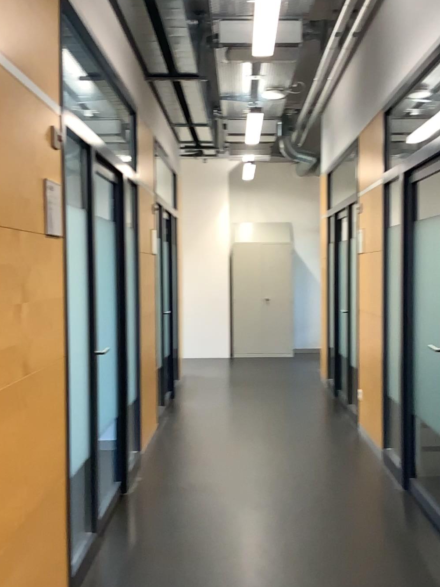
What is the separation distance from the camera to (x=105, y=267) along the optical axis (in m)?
4.11

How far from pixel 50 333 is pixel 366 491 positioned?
99.8 inches

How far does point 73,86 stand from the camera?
3326 millimetres

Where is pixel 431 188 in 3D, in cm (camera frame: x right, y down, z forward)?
(115, -57, 374)

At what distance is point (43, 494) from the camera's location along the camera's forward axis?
267 cm

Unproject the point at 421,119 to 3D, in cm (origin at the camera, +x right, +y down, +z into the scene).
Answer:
(115, -99, 395)

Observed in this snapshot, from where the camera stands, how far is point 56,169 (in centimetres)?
288

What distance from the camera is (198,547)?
3.60 m

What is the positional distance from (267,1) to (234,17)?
43 cm

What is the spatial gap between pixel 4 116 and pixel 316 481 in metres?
3.26

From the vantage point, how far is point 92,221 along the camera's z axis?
3808mm

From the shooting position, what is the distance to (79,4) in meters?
3.31

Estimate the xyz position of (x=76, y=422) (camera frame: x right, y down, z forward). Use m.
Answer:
(-0.67, 0.61, 3.33)

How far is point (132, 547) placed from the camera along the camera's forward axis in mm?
3644

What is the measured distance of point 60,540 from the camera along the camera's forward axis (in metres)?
2.86

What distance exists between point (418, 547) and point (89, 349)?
1989mm
